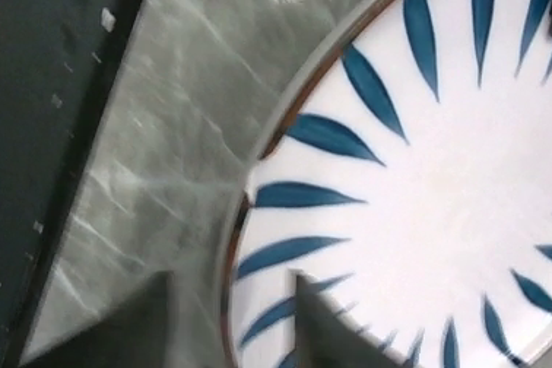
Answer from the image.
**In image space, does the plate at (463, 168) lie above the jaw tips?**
yes

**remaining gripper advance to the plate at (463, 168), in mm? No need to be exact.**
roughly 68 mm

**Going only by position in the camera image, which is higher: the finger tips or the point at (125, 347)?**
the finger tips

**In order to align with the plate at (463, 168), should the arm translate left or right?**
right

